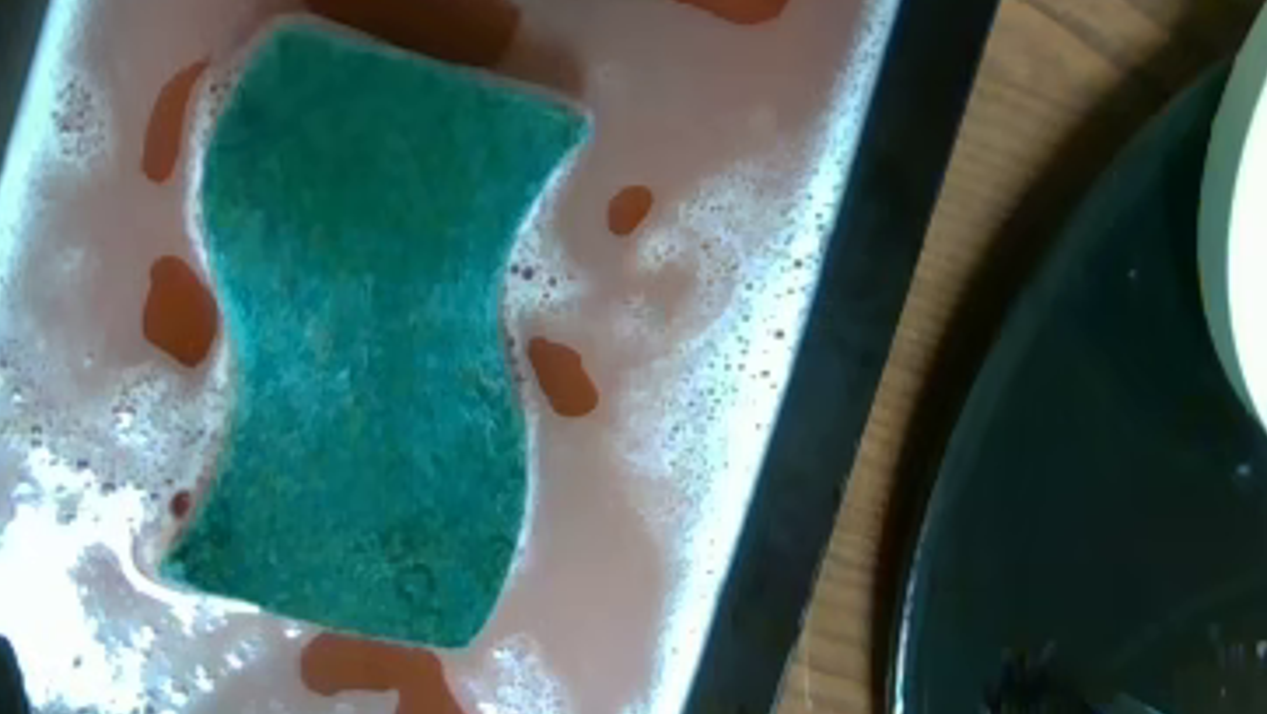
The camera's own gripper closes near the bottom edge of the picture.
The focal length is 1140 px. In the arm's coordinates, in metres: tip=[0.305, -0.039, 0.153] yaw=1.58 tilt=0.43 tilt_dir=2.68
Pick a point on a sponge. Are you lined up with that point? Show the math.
Sponge: at (376, 334)
Where the gripper would land: (362, 416)
Offset right in the picture ≈ 0.003 m
Offset up in the picture ≈ 0.016 m
Picture right, in the arm's axes = (cos(yaw), sin(yaw)) = (cos(1.58), sin(1.58)) = (-0.009, 1.000)
Picture up, in the arm's axes = (-sin(yaw), cos(yaw)) = (-1.000, -0.009)
Move = offset right × picture right + offset up × picture up = 0.003 × (-0.009, 1.000) + 0.016 × (-1.000, -0.009) = (-0.016, 0.003) m
Target = tip + move = (0.305, -0.039) + (-0.016, 0.003) = (0.289, -0.036) m
Distance to move = √((-0.016)² + 0.003²) = 0.016 m
Lined up (within 0.02 m)? 0.016 < 0.02, so yes
